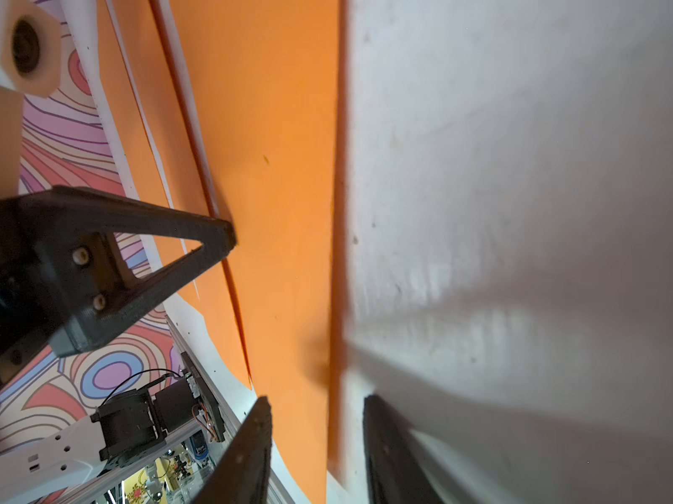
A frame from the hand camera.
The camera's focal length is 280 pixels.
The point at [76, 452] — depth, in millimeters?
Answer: 344 mm
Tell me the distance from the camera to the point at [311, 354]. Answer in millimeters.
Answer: 119 mm
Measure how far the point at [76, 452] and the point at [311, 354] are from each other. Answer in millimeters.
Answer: 442 mm
